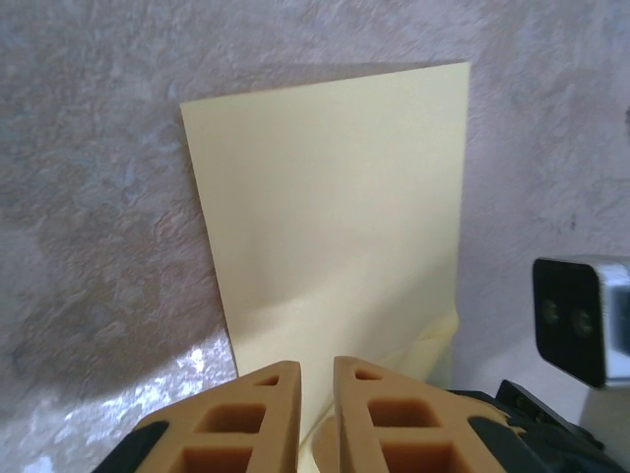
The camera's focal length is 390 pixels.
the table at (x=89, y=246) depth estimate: 7.7 centimetres
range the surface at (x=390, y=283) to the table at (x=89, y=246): 9.5 centimetres
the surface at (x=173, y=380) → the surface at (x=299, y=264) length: 4.5 centimetres
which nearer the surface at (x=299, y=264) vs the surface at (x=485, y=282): the surface at (x=299, y=264)
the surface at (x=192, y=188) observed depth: 8.6 centimetres
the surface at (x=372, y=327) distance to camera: 13.8 centimetres
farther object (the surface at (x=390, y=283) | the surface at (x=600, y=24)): the surface at (x=600, y=24)
